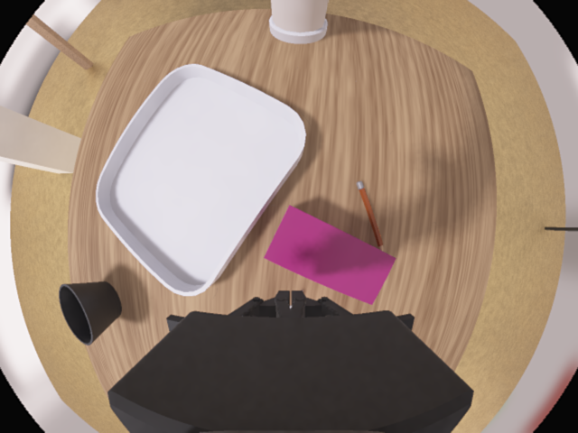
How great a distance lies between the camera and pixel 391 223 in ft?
0.724

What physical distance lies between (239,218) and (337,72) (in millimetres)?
232

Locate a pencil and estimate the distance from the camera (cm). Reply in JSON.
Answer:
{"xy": [370, 214], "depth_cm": 21.4}

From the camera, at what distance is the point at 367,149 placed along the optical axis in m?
0.222

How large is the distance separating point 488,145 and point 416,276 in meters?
0.285

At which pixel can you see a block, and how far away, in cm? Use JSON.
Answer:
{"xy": [329, 256], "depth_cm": 17.6}

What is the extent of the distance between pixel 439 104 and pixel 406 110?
8.0 cm

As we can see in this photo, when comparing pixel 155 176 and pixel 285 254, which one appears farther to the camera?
pixel 155 176

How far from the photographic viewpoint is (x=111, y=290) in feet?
0.677

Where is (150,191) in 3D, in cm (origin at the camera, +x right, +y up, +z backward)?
(-17.7, 3.2, -21.6)

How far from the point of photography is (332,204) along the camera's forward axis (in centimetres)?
22.0

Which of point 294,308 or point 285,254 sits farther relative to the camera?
point 285,254

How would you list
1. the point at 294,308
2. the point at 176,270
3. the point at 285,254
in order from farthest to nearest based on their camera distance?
the point at 176,270 > the point at 285,254 > the point at 294,308

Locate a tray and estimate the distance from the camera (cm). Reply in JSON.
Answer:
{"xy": [197, 174], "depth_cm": 21.7}

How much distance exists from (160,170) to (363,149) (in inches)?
9.94

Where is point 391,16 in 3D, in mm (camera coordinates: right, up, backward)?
(870, 1698, -951)

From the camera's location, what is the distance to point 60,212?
907mm

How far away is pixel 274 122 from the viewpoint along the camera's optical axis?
0.716 ft

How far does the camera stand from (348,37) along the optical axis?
224 millimetres

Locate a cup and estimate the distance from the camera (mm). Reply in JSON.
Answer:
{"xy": [95, 307], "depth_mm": 157}

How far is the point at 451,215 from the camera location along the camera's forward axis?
22.2 centimetres
